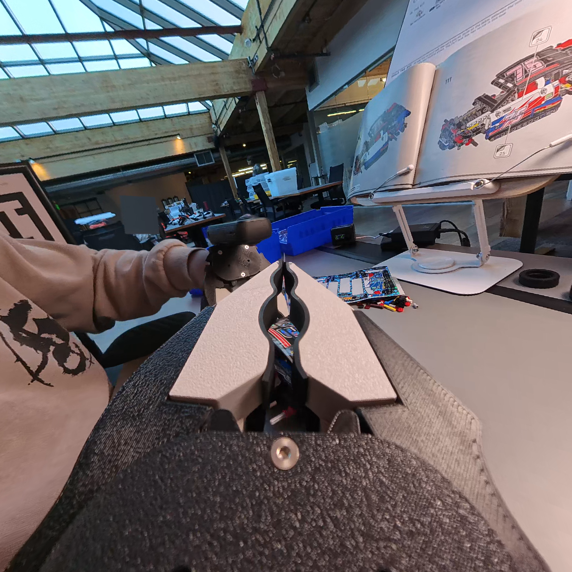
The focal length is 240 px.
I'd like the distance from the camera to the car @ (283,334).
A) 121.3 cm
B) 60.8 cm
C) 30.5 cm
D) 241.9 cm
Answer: C
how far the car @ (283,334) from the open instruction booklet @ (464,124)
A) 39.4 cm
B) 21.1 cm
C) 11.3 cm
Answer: A
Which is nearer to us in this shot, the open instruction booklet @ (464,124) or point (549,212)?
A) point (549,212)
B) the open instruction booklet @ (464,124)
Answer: B
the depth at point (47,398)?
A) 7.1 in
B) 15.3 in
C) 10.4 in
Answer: C
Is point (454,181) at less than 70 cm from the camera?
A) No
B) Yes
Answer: B
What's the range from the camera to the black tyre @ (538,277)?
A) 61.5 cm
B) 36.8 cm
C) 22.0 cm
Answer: B
